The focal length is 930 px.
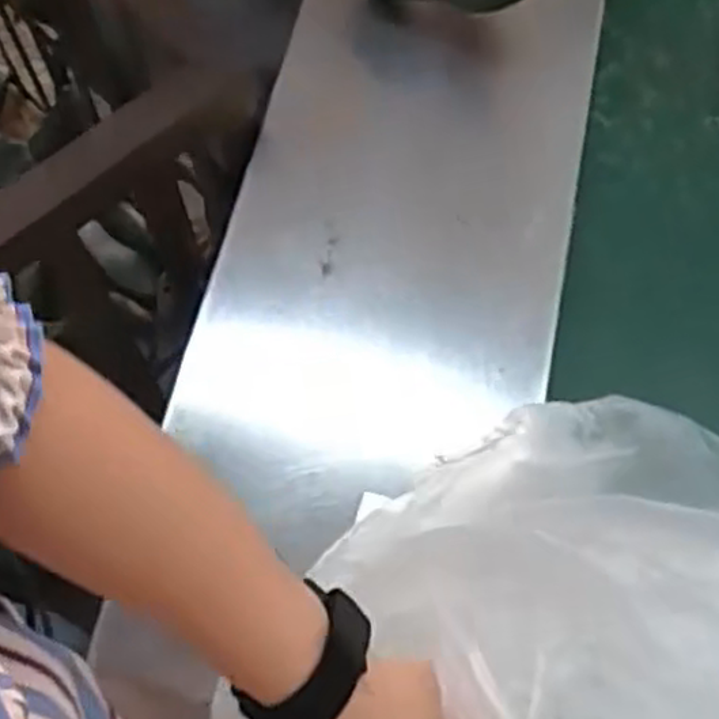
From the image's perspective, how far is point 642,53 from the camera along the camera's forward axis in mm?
771

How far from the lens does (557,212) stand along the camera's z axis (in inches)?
27.49

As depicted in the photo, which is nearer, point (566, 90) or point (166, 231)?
point (566, 90)

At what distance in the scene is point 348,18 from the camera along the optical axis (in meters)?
0.745

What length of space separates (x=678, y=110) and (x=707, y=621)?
1.603 ft

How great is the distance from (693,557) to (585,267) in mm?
312

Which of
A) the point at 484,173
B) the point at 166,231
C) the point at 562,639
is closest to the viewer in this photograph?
the point at 562,639

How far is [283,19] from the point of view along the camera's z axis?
870mm

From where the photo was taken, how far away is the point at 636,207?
70.8cm

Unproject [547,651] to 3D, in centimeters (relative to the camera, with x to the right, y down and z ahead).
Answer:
(8.4, 13.0, 41.9)

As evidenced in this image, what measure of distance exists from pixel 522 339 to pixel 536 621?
0.269m

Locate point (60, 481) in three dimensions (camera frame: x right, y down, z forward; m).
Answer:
(-0.112, 0.046, 0.355)

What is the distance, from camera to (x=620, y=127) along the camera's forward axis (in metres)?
0.738

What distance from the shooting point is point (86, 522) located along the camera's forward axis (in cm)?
36.3

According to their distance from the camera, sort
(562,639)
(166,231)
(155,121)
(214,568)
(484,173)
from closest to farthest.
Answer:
(214,568)
(562,639)
(155,121)
(484,173)
(166,231)

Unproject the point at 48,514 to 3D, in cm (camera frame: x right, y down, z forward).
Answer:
(-11.8, 5.8, 36.0)

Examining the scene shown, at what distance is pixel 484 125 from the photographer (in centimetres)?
72.0

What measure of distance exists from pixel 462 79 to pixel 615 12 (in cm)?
16.9

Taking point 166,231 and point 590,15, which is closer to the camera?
point 590,15

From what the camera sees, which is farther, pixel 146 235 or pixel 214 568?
pixel 146 235

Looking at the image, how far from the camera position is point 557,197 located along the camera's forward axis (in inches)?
27.67

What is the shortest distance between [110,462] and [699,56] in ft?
2.081

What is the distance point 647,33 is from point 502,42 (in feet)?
0.469
